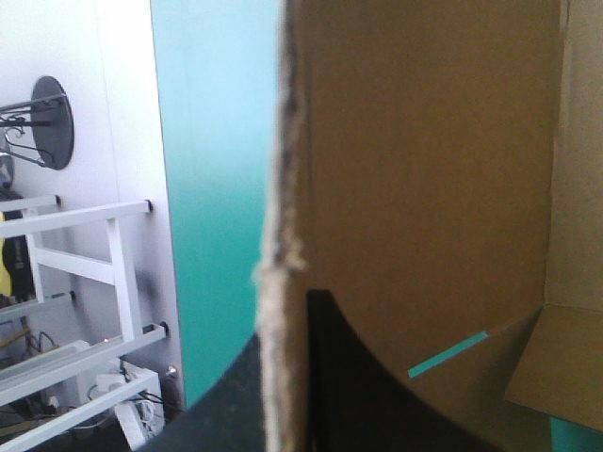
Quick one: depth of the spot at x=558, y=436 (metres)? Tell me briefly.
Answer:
Seen from the camera, the spot at x=558, y=436 lies at a depth of 0.277 metres.
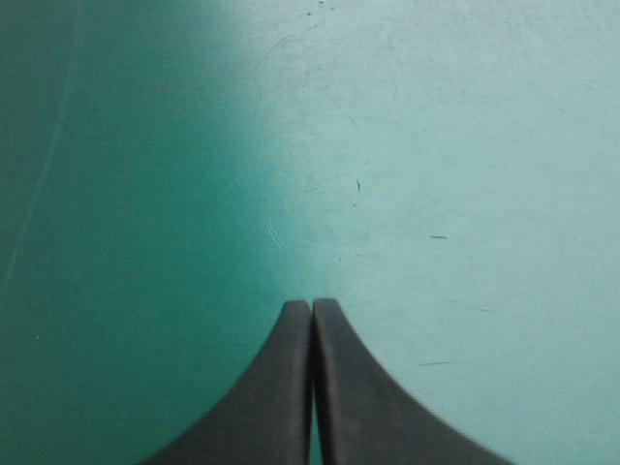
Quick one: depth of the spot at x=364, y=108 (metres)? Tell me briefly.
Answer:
Seen from the camera, the spot at x=364, y=108 lies at a depth of 0.292 metres.
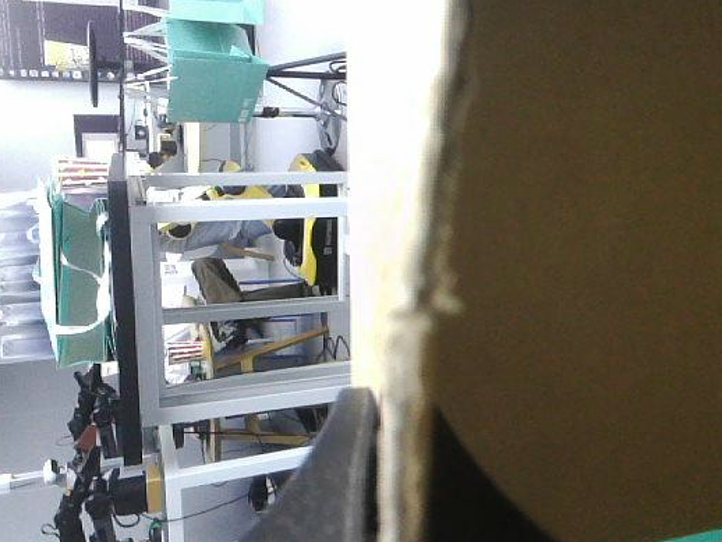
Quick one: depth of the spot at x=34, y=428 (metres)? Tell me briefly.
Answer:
Seen from the camera, the spot at x=34, y=428 lies at a depth of 4.250 metres.
